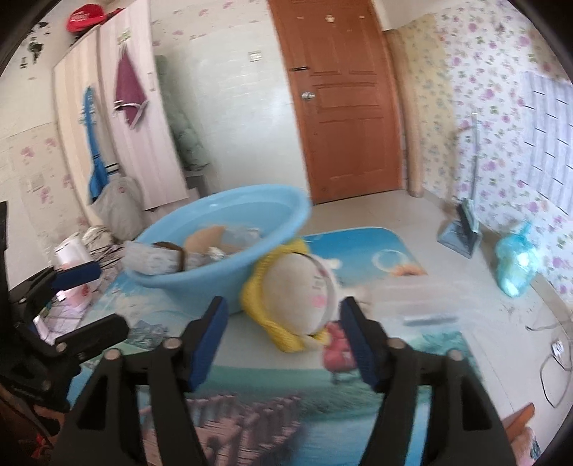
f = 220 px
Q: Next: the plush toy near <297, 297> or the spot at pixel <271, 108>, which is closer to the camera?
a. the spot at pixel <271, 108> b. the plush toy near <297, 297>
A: b. the plush toy near <297, 297>
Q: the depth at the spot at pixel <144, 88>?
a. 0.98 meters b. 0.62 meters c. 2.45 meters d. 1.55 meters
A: b. 0.62 meters
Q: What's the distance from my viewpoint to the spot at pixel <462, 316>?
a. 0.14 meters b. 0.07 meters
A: a. 0.14 meters
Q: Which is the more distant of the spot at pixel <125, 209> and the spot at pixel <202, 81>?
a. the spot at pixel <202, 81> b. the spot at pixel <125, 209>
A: a. the spot at pixel <202, 81>
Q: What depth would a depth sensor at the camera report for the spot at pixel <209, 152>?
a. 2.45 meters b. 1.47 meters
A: b. 1.47 meters
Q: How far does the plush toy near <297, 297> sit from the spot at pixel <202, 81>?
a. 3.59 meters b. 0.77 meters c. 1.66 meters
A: c. 1.66 meters
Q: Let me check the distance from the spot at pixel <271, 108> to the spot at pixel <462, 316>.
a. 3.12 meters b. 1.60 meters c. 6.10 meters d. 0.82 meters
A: b. 1.60 meters
